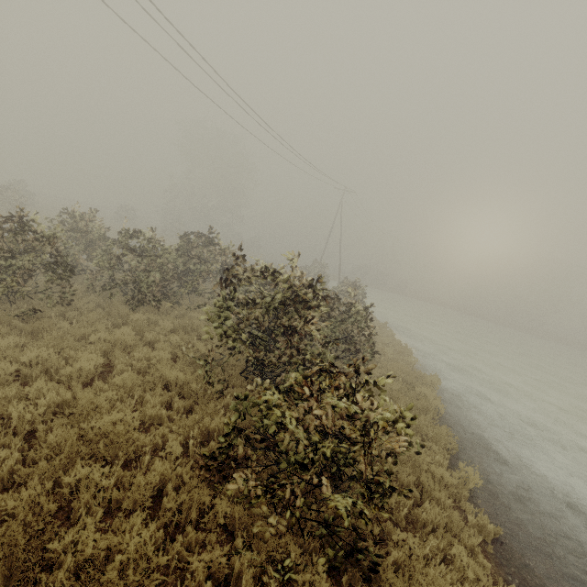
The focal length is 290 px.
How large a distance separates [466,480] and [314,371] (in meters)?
4.72

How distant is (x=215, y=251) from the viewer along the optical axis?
1223cm

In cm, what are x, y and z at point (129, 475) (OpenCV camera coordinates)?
(-259, 288, 464)

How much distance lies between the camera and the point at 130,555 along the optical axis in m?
3.32

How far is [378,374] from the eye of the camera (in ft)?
36.4

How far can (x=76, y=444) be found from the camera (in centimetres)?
445

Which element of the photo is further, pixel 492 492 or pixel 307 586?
pixel 492 492

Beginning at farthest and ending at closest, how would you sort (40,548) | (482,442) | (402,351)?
1. (402,351)
2. (482,442)
3. (40,548)

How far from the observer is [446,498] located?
558 centimetres

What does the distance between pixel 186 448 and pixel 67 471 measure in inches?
74.4

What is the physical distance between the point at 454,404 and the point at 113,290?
1426 centimetres

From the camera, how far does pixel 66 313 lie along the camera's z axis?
921 cm

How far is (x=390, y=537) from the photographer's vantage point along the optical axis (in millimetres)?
4844

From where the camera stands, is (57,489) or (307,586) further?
(57,489)

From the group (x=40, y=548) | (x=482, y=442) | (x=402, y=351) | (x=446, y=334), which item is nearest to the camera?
(x=40, y=548)

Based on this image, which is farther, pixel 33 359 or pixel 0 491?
pixel 33 359

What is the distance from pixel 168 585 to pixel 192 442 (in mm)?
1952

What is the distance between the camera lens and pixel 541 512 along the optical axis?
663 cm

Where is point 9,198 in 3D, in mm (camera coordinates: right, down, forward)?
(-23530, -7869, 24328)

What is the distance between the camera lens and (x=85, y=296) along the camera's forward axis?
1027 centimetres

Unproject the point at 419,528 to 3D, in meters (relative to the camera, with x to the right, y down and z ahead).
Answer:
(2.22, 4.14, 5.16)
